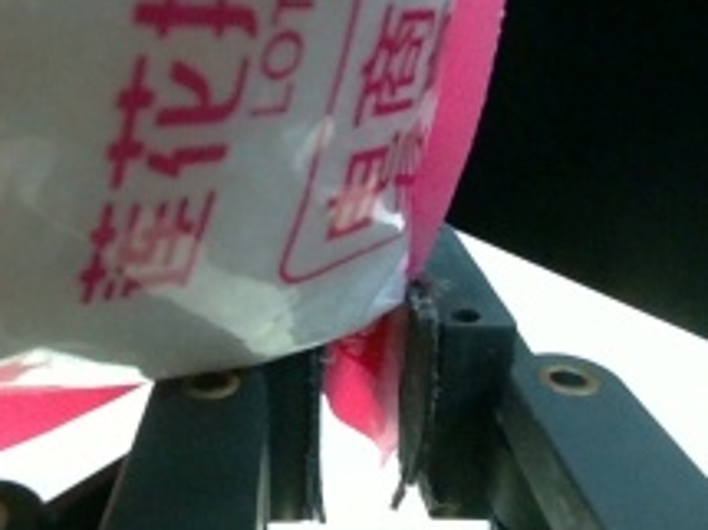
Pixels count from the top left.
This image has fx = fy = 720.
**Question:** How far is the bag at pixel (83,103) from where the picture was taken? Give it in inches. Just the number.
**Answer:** 2

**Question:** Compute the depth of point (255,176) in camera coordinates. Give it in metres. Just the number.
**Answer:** 0.06

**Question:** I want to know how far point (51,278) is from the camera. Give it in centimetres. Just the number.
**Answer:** 6

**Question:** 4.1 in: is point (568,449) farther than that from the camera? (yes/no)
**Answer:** no

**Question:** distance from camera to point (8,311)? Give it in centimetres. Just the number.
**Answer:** 6

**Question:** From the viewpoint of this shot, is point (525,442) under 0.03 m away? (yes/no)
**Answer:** no

